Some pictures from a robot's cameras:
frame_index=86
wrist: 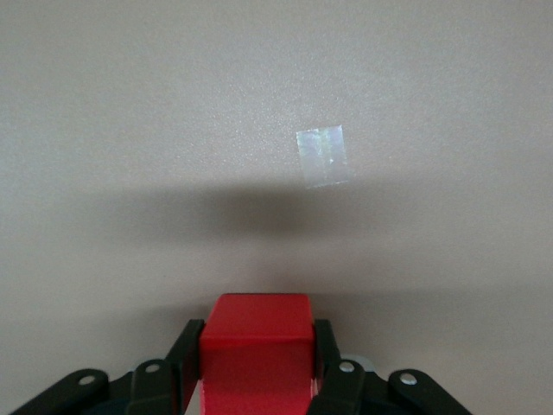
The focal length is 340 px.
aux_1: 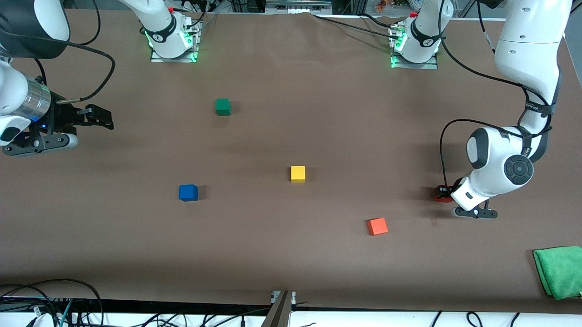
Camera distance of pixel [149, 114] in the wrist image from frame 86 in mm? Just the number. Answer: 173
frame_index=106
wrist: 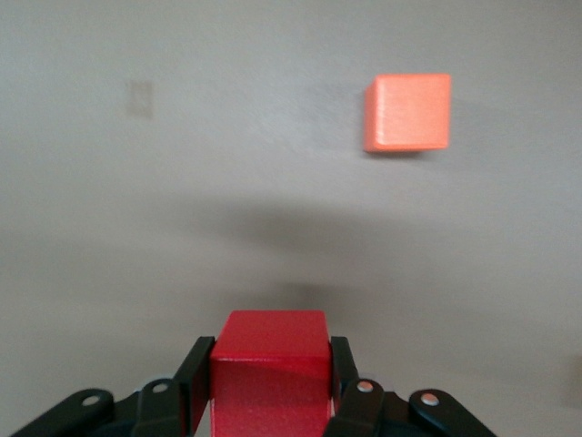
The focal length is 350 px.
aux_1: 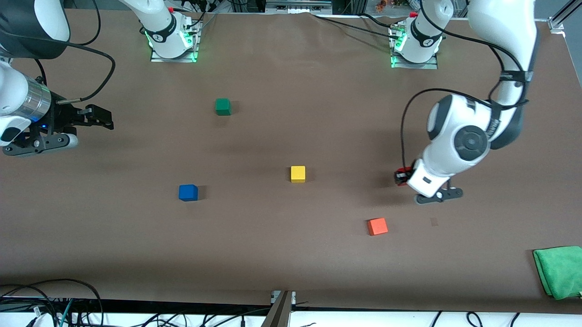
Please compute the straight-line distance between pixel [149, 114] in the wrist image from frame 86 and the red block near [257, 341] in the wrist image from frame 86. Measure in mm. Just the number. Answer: 124
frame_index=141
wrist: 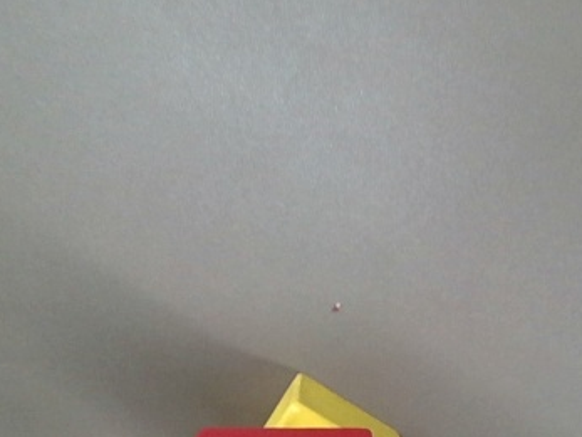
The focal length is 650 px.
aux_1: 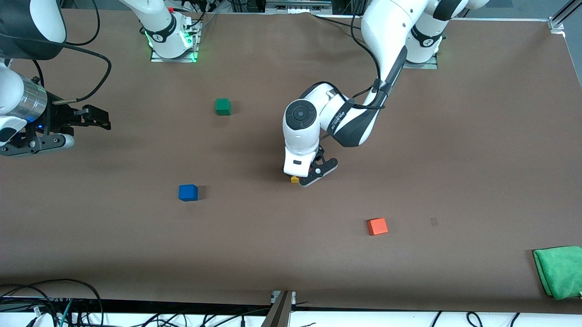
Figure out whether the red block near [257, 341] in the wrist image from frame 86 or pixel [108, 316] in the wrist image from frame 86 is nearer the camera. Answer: red block near [257, 341] in the wrist image from frame 86
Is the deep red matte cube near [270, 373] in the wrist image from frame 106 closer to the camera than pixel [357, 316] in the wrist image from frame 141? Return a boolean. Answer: true
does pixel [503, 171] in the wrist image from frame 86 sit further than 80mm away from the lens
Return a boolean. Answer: true
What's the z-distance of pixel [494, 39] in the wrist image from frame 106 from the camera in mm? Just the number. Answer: 275
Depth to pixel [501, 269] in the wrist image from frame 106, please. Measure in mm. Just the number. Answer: 304
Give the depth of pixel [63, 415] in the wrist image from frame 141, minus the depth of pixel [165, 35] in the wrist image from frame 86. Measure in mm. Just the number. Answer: 100
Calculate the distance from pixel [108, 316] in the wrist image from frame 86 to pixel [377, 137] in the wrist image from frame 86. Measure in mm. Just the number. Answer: 177
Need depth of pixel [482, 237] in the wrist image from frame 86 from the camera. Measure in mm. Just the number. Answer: 182
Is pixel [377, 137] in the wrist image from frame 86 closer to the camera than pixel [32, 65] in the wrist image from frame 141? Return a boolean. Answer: true
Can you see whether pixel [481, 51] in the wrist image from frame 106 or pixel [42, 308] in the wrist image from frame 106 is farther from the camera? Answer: pixel [42, 308] in the wrist image from frame 106
